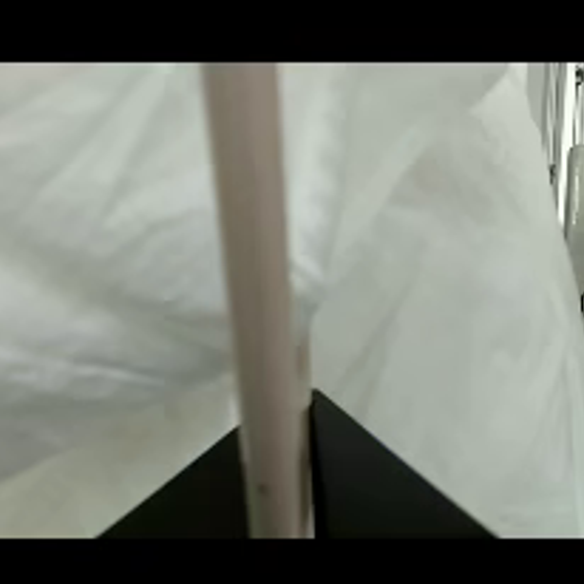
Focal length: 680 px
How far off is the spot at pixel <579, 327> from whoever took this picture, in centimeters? 37.0 cm
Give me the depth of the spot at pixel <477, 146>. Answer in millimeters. 345 mm
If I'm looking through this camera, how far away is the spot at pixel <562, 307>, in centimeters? 36.5 cm
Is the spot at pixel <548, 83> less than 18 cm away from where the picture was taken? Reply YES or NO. NO
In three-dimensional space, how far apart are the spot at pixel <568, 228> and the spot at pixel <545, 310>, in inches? 2.0 in
